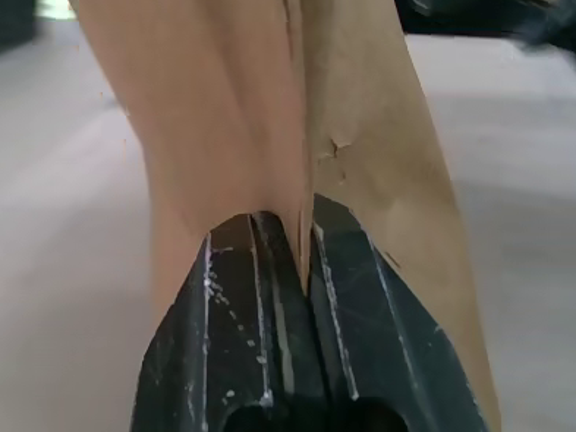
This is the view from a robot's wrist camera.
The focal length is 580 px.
Which one is closer to the lens, the spot at column 370, row 97 or the spot at column 367, row 259, in this image? It looks like the spot at column 367, row 259 is nearer.
Between the spot at column 167, row 3 and the spot at column 248, row 217, how far is it in mm? 38 mm
Depth to the spot at column 406, row 309, please. Use mm. 67 mm.
How far off is the spot at column 167, row 3 from whoever took this picture in mm? The spot at column 167, row 3 sits about 90 mm away.
What's the range from the camera to the spot at column 412, row 239 in mm? 131 mm from the camera.
please estimate depth for the spot at column 217, row 317
Use mm. 63 mm.
